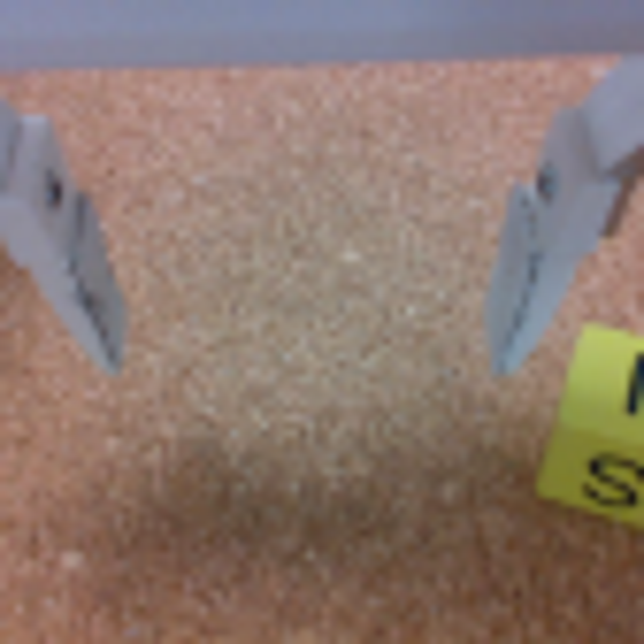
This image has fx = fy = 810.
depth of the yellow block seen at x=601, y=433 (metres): 0.192
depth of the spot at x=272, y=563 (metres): 0.209
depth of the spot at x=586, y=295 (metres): 0.265
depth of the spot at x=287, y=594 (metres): 0.203
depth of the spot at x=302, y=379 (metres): 0.245
